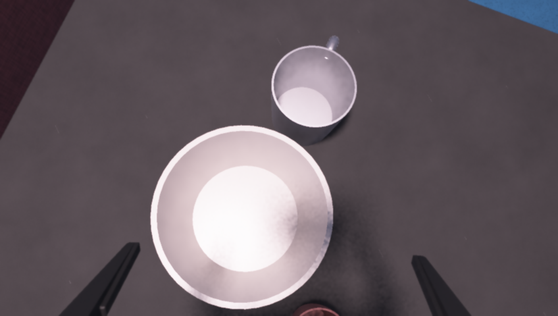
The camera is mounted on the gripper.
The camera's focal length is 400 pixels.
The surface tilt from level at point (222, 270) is 74°.
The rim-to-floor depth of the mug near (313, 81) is 0.09 meters.
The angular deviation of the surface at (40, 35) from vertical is 0°.
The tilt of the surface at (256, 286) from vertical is 13°.
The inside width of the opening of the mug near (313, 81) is 0.07 meters.
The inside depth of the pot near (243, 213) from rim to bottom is 0.08 meters.
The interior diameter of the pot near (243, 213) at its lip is 0.14 meters.
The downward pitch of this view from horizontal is 79°.
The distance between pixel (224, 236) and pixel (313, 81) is 0.18 meters.
